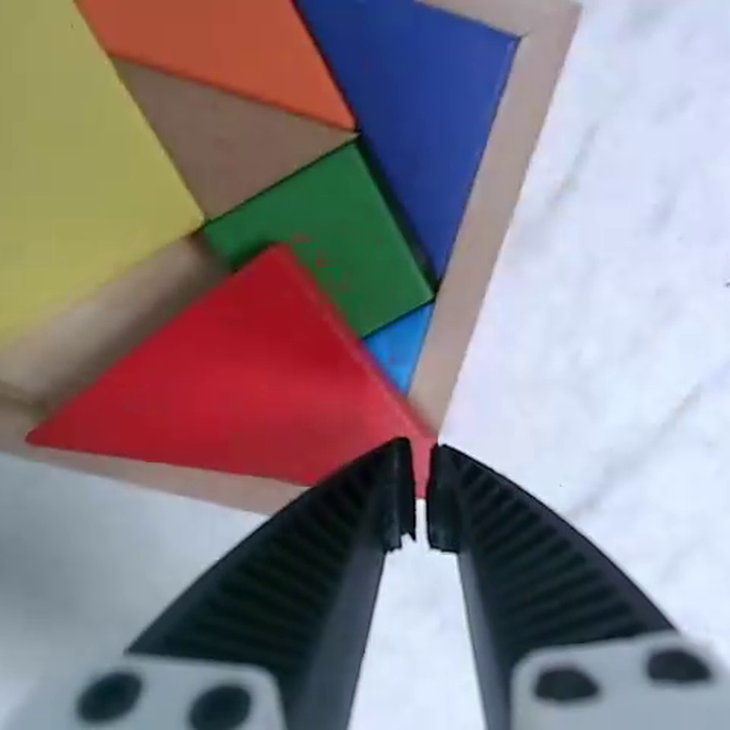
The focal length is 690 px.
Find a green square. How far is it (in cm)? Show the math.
Position in the image: (324, 234)
Edge pixels: (277, 185), (363, 337)
Span in the image = √((363 - 277)² + (337 - 185)²) = 175 px
Real span ≈ 3.7 cm
Distance from the camera = focal length × real span / span in the image = 690 × 3.7 / 175 = 14.6 cm
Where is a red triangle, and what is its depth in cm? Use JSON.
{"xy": [242, 388], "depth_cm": 15.2}
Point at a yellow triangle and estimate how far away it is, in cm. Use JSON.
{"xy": [43, 199], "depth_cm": 13.7}
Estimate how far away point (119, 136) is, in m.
0.135
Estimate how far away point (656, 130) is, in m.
0.148
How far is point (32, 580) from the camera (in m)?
0.173
